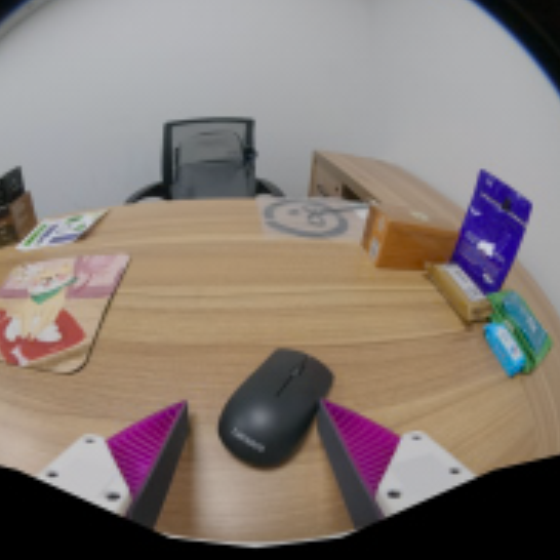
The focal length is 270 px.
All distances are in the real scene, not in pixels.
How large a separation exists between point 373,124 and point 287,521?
1.861m

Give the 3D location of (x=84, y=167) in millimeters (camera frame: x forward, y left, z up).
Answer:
(1312, 1260, 790)

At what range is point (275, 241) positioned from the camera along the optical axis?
40.6 centimetres

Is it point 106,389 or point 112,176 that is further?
point 112,176

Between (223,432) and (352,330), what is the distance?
0.560 feet

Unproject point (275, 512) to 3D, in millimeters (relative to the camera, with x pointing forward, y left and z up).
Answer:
(129, -1, -153)

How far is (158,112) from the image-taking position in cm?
124.5

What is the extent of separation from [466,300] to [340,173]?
74.3cm

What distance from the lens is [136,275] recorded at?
0.313m

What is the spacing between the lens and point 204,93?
1.239 metres

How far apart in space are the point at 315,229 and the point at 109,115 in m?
1.605

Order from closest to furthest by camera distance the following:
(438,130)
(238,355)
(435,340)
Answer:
(238,355), (435,340), (438,130)

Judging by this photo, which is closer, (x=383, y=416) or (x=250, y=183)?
(x=383, y=416)

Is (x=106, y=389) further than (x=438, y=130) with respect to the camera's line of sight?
No

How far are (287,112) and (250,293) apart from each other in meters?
1.497

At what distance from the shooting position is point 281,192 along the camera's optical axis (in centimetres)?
102.3

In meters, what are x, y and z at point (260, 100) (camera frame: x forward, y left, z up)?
(1.319, 0.089, 1.065)

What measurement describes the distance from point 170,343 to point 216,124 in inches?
45.26

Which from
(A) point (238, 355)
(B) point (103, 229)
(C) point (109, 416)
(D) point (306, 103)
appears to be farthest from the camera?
(D) point (306, 103)

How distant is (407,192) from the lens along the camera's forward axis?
794 mm

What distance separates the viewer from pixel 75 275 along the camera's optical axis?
0.979 feet

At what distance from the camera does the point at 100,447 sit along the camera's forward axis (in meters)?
0.075

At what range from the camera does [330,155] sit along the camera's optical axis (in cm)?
111.9
